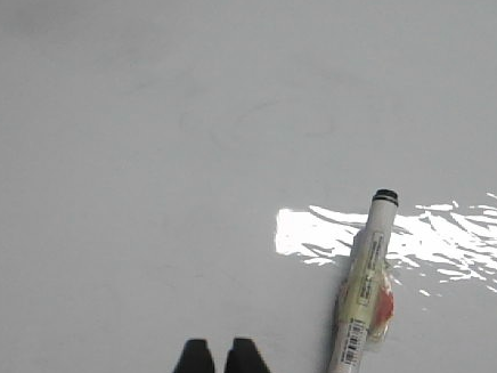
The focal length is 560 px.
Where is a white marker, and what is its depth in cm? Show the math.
Location: (356, 301)
Edge pixels: (337, 306), (375, 314)
Span in the image = sqrt((375 - 337)^2 + (314 - 306)^2) = 39 px
True span: about 2.1 cm
Distance = focal length * true span / span in the image = 560 * 2.1 / 39 = 30.2 cm
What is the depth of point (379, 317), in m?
0.32
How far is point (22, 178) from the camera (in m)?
0.37
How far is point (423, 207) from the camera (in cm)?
36.2
